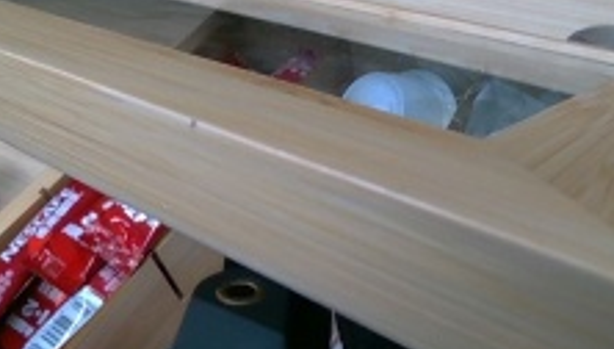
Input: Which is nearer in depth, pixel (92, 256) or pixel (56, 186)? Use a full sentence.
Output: Checking pixel (92, 256) against pixel (56, 186), the one with less depth is pixel (92, 256).
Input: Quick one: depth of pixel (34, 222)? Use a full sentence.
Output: The depth of pixel (34, 222) is 0.241 m.
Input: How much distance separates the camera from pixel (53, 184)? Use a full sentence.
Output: In camera coordinates, pixel (53, 184) has a depth of 0.254 m.
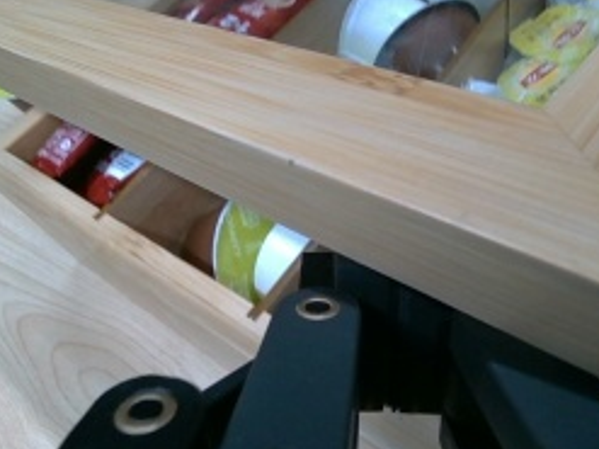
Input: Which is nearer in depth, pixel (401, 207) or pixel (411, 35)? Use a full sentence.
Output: Checking pixel (401, 207) against pixel (411, 35), the one with less depth is pixel (401, 207).
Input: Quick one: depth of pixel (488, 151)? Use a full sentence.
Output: The depth of pixel (488, 151) is 0.067 m.
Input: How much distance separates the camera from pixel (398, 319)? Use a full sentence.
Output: In camera coordinates, pixel (398, 319) has a depth of 0.080 m.
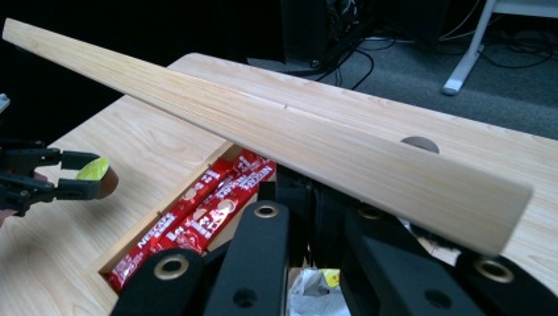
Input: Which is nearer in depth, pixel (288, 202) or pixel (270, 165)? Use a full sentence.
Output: Checking pixel (288, 202) against pixel (270, 165), the one with less depth is pixel (288, 202).
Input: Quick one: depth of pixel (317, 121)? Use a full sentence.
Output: The depth of pixel (317, 121) is 0.069 m.
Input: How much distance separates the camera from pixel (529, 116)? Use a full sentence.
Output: In camera coordinates, pixel (529, 116) has a depth of 1.203 m.
